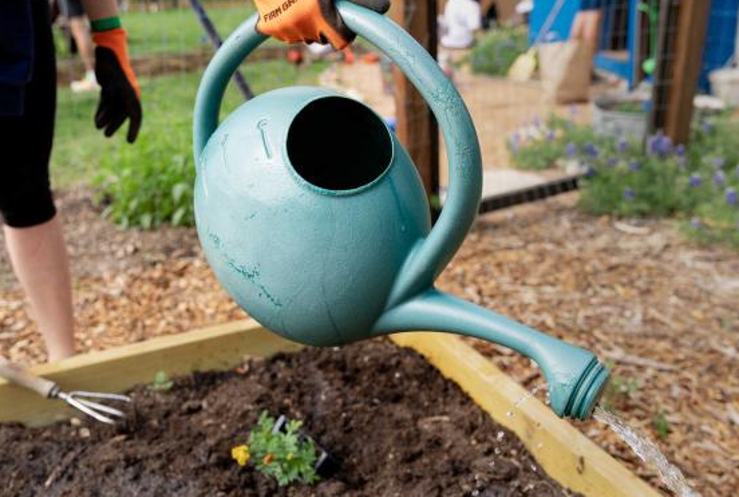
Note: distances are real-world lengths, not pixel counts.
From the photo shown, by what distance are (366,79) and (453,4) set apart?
214 centimetres

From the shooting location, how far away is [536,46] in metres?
7.15

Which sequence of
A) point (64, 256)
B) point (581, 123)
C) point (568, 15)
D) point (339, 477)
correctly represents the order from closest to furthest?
1. point (339, 477)
2. point (64, 256)
3. point (581, 123)
4. point (568, 15)

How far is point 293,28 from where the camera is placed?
3.48 ft

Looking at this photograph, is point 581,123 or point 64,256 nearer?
point 64,256

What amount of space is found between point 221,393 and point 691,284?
1.85m

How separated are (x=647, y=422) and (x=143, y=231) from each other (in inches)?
85.2

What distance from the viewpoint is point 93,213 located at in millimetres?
3523

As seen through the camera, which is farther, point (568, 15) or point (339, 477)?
point (568, 15)

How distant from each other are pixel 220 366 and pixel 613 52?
20.6ft

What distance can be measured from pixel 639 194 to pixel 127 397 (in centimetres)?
254

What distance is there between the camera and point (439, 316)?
42.0 inches

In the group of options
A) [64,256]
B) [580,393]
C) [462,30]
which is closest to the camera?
[580,393]

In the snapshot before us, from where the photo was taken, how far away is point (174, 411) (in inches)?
69.9

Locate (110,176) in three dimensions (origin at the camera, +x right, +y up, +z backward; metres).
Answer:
(-1.19, 0.33, -3.62)

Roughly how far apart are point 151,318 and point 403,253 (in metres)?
1.80

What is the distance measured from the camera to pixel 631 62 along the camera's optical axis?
6.37m

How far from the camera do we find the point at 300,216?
105 centimetres

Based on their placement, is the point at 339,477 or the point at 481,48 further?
the point at 481,48

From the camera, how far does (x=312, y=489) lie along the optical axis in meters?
1.56

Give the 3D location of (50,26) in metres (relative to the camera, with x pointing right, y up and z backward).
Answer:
(-0.71, 0.50, -1.77)

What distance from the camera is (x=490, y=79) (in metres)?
7.40

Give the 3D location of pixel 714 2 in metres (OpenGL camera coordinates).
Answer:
(2.71, 1.94, -6.31)
